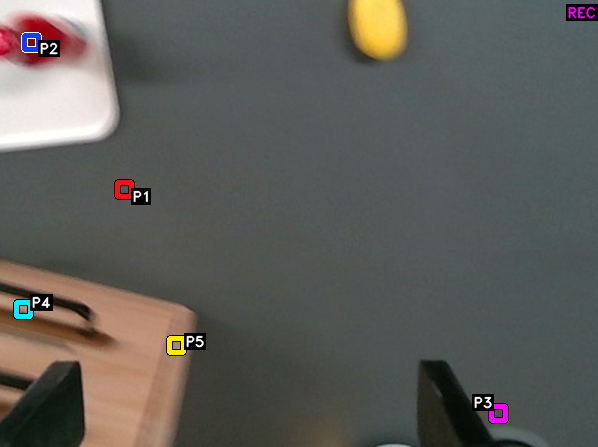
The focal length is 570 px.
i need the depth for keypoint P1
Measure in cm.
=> 65.7
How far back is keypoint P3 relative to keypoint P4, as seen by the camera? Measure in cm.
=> 23.0
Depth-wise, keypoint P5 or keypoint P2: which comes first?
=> keypoint P2
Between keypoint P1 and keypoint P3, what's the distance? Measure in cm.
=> 58.0
